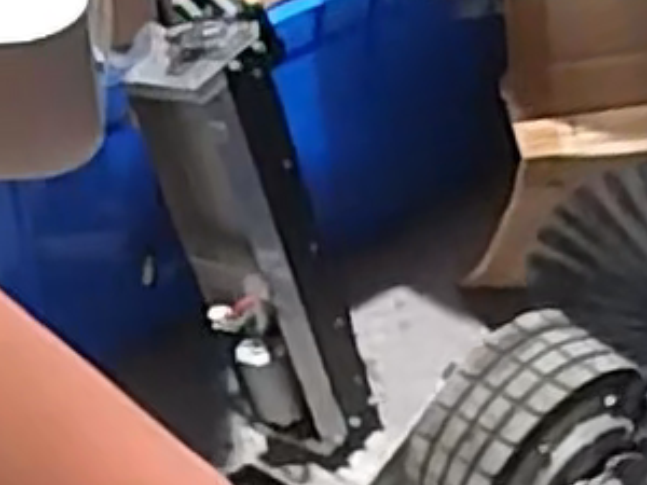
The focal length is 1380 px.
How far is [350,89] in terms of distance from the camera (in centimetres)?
116.5

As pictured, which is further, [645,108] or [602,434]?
[645,108]

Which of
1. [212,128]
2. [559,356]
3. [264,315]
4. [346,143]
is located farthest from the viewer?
[346,143]

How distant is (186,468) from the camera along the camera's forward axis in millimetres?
448

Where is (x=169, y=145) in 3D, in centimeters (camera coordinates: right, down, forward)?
(-11.0, -6.9, 98.1)

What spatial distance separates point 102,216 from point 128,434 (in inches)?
27.83

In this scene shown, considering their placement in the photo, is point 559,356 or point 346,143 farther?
point 346,143

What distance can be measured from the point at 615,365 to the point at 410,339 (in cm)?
51.5

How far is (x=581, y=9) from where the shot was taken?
41.01 inches

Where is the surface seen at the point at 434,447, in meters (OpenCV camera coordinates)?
(0.056, 0.104, 0.712)

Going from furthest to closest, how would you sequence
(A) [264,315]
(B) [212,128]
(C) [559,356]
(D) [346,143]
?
(D) [346,143] → (A) [264,315] → (B) [212,128] → (C) [559,356]

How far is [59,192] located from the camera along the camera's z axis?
3.639 ft

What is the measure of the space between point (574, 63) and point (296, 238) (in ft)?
0.83

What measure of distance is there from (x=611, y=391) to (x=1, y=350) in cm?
38.1

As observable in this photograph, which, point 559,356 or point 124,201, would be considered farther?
point 124,201

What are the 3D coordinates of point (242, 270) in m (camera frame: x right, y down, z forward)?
(-0.062, 0.021, 1.051)

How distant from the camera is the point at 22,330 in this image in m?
0.43

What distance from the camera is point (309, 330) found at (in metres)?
1.07

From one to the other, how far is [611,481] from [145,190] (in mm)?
515

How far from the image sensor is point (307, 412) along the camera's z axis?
3.576 feet

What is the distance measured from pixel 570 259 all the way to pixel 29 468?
0.45 m

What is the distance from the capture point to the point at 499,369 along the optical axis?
0.70 m

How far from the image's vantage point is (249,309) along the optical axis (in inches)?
40.35
